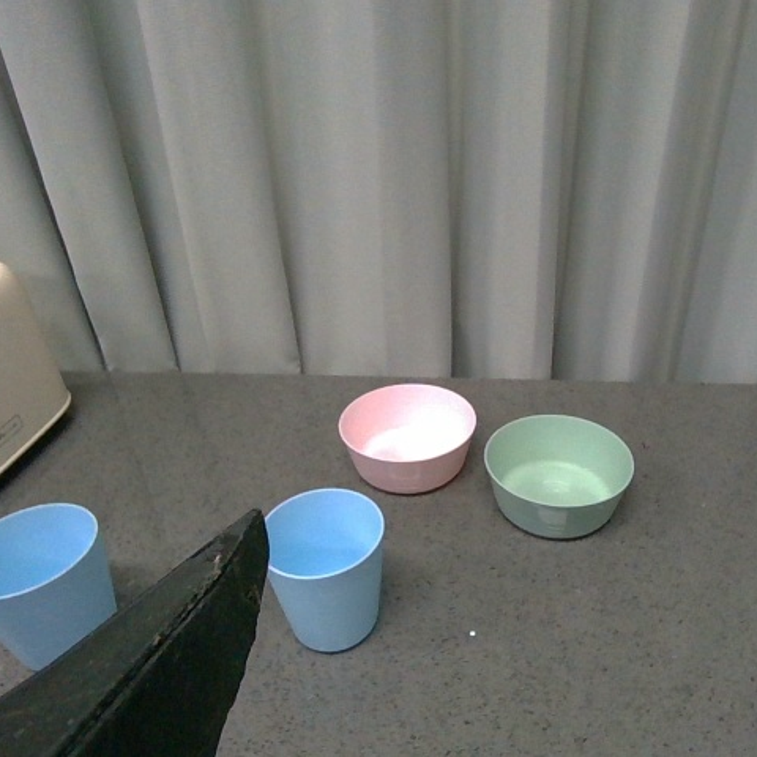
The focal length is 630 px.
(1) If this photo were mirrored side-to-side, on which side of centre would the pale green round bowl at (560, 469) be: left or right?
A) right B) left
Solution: B
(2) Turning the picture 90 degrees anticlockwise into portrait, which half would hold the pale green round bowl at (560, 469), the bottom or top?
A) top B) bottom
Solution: A
